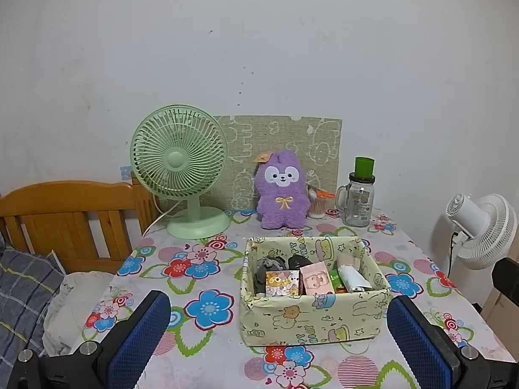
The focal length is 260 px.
Query: Find the distance between the purple plush toy seen at (282, 190) and the wooden bed headboard seen at (63, 215).
a: 127.9 cm
b: 78.7 cm
c: 208.0 cm
Result: b
Query: How long would a straight line from the flowered table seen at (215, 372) to the pale yellow fabric box seen at (313, 319) be?
a: 14.8 cm
b: 27.8 cm
c: 7.9 cm
d: 52.2 cm
Result: a
Query: Let me know whether the purple plush toy exceeds 30 cm in width.
a: No
b: Yes
Result: a
Query: How far is the green desk fan seen at (181, 168) to the green lid seen at (364, 168)?
a: 44.7 cm
b: 21.4 cm
Result: a
